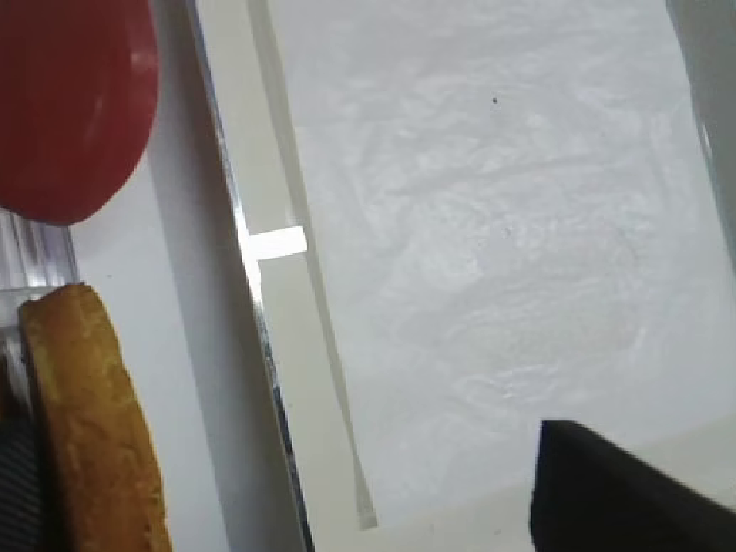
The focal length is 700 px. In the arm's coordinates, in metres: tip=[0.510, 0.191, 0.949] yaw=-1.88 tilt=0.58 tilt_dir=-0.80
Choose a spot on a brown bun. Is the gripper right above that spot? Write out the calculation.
Brown bun: pixel (108, 477)
Going straight down, the gripper lands at: (176, 437)
Gap right in the image ≈ -0.030 m
Gap up in the image ≈ -0.002 m
Image right, in the arm's axes = (cos(yaw), sin(yaw)) = (cos(-1.88), sin(-1.88)) = (-0.304, -0.953)
Image up, in the arm's axes = (-sin(yaw), cos(yaw)) = (0.953, -0.304)
Move = gap right × image right + gap up × image up = -0.030 × (-0.304, -0.953) + (-0.002) × (0.953, -0.304) = (0.007, 0.029) m
Target = tip + move = (0.510, 0.191) + (0.007, 0.029) = (0.517, 0.220) m
Length of the move = √(0.007² + 0.029²) = 0.030 m
Lined up (within 0.02 m)? 0.030 ≥ 0.02, so no
